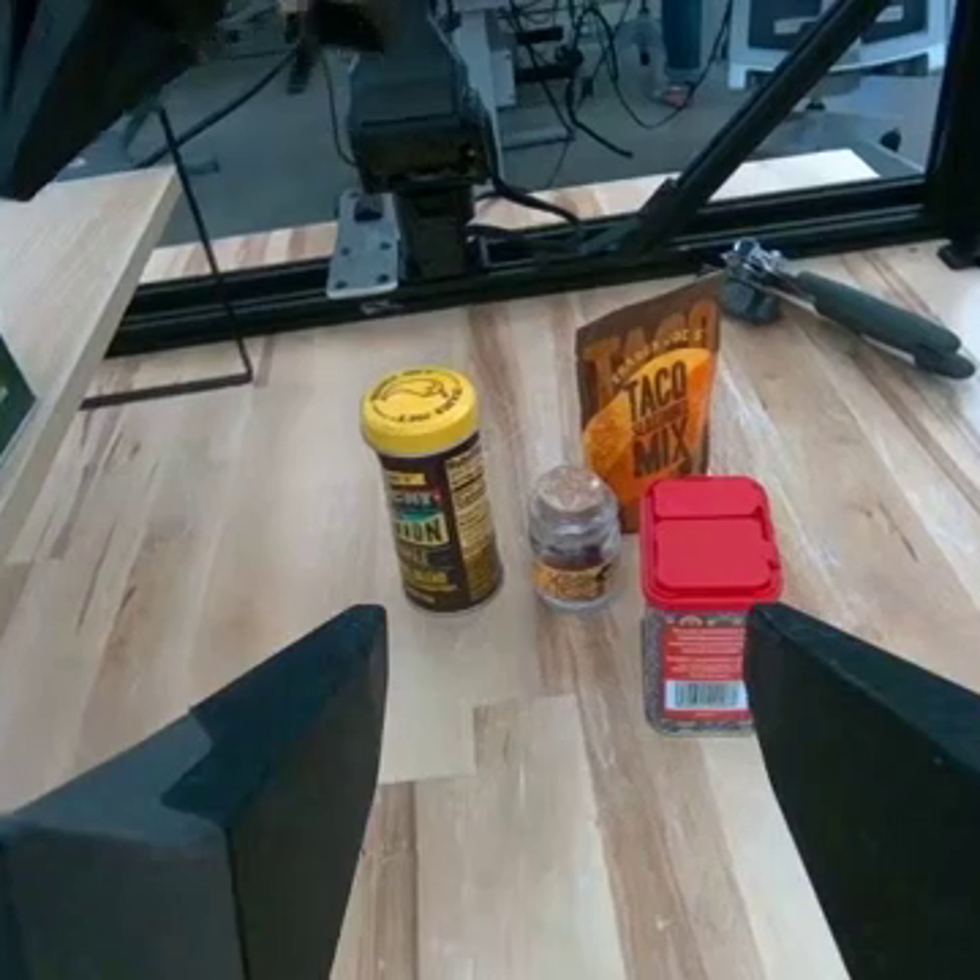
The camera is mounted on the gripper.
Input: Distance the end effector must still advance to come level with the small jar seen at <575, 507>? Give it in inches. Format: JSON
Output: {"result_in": 10.0}
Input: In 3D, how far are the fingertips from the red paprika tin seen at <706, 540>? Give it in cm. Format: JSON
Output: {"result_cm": 21.8}
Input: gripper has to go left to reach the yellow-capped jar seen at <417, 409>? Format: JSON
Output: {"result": true}
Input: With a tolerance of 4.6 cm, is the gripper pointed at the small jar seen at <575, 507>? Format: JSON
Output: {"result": false}
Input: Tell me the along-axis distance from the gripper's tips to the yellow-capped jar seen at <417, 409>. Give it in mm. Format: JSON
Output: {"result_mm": 248}
